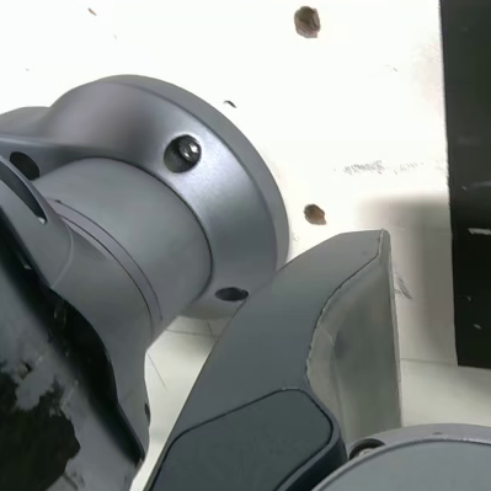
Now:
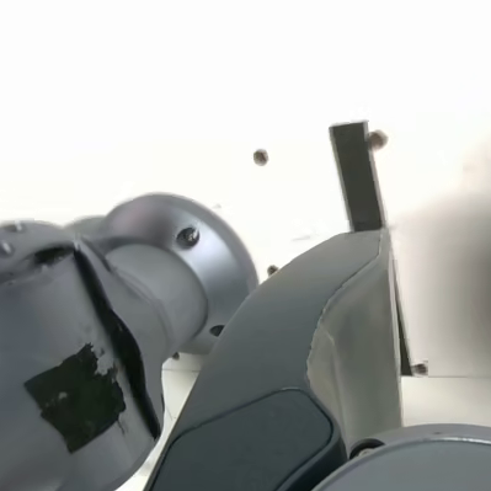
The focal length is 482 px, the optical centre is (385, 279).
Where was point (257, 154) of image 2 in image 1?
[302, 16]
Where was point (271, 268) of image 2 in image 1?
[309, 208]
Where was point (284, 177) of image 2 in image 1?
[345, 60]
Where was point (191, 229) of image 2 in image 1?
[188, 139]
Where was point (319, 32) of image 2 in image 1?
out of view
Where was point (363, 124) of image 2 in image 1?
out of view
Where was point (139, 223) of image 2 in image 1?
[104, 125]
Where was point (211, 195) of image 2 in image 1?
[219, 85]
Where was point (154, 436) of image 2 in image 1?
[135, 460]
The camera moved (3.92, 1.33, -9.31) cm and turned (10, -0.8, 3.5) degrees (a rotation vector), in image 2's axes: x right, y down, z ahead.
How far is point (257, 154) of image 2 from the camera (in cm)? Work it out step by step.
Same point in image 1: (302, 16)
Lens distortion: small
Without the rotation = (302, 16) rotated by (-10, 0.8, -3.5) degrees = (302, 122)
Disparity in x = 302 - 257 = 45 px
Pixels from centre = 302 - 385 = -83 px
Depth = (focal length × move right - pixels from centre × move ahead) / disparity = (482 × 3.92 - (-83) × (-9.31)) / 45 = (1889.44 - 772.73) / 45 = 1116.71 / 45 = 24.8 cm
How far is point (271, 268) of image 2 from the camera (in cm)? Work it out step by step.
Same point in image 1: (309, 208)
Lens distortion: small
Without the rotation = (309, 208) rotated by (-10, 0.8, -3.5) degrees = (315, 297)
Disparity in x = 315 - 271 = 44 px
Pixels from centre = 315 - 385 = -70 px
Depth = (focal length × move right - pixels from centre × move ahead) / disparity = (482 × 3.92 - (-70) × (-9.31)) / 44 = (1889.44 - 651.7) / 44 = 1237.74 / 44 = 28.1 cm
